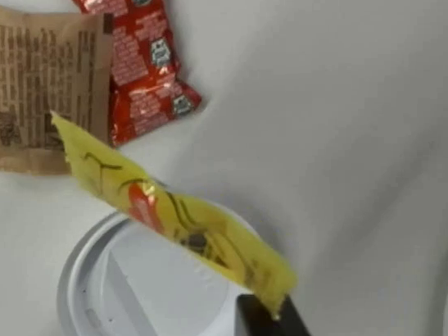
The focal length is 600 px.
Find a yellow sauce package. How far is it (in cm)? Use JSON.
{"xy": [185, 219], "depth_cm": 16.2}
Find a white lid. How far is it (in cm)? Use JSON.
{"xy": [145, 302], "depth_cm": 26.8}
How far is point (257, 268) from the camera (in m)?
0.158
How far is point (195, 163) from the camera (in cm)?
25.4
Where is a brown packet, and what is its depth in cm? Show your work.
Position in the image: (43, 48)
Endpoints: (39, 174), (47, 13)
Size in pixels = sqrt((47 - 39)^2 + (174 - 13)^2) = 161 px
Real size ≈ 6.0 cm
Depth = focal length * real size / size in pixels = 600 * 6.0 / 161 = 22.4 cm
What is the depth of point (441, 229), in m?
0.284
